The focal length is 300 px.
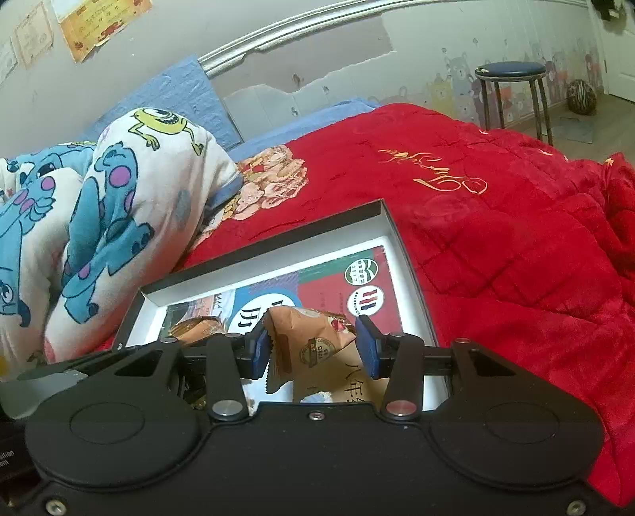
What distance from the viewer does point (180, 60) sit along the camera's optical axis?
0.817 m

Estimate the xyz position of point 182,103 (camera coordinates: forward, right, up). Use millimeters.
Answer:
(895, -483, 527)

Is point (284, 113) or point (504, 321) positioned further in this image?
point (284, 113)

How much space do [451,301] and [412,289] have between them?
0.031 metres

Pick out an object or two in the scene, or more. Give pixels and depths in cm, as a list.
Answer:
- stool (512, 79): 71.5 cm

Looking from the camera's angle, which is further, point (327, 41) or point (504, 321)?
point (327, 41)

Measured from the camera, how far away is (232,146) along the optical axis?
1.013 m

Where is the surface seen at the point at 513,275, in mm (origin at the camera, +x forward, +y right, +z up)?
(170, 135, -17)

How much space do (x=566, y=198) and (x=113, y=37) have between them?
1.321m

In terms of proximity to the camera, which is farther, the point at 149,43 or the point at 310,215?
the point at 149,43

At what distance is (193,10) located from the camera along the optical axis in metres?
0.725

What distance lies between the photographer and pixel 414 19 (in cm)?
89.6

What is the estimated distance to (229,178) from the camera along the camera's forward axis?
1.733 feet

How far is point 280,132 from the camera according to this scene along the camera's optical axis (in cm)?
80.8

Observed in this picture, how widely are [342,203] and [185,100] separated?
0.882 meters

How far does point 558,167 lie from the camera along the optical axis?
0.250 metres

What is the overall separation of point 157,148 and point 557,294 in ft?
1.634

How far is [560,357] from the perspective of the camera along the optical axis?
0.124m
